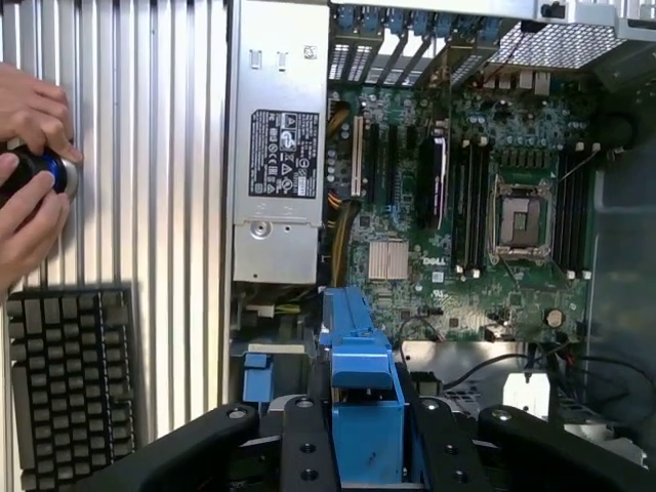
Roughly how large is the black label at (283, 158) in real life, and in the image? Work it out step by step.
True size: about 6.3 cm
Edge pixels: (282, 197), (285, 112)
Apparent size = sqrt((285 - 282)^2 + (197 - 112)^2) = 85 px
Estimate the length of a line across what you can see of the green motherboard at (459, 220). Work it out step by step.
True size: about 29.1 cm
Edge pixels: (458, 339), (461, 89)
Apparent size = sqrt((461 - 458)^2 + (339 - 89)^2) = 250 px
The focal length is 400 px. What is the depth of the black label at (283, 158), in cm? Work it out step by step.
Distance from the camera = focal length * true size / apparent size = 400 * 6.3 / 85 = 29.6 cm
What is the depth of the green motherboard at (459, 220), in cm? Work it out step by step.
Distance from the camera = focal length * true size / apparent size = 400 * 29.1 / 250 = 46.6 cm
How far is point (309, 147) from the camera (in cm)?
30.4
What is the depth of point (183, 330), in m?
0.48
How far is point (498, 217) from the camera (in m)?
0.47
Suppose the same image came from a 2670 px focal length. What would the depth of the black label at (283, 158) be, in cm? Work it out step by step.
Distance from the camera = focal length * true size / apparent size = 2670 * 6.3 / 85 = 197.9 cm
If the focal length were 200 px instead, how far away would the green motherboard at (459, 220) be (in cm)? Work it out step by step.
Distance from the camera = focal length * true size / apparent size = 200 * 29.1 / 250 = 23.3 cm
